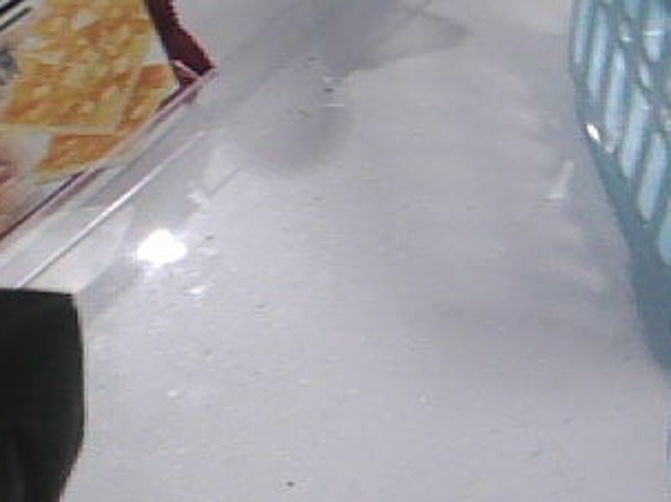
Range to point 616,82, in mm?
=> Close to 388 millimetres.
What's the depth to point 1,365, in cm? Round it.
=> I'd say 10 centimetres.
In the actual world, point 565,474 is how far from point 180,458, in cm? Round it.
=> It's about 13 centimetres.
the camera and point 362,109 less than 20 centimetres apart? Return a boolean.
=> false
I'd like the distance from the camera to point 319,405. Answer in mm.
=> Close to 395 millimetres.
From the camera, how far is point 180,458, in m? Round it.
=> It's about 0.39 metres away.
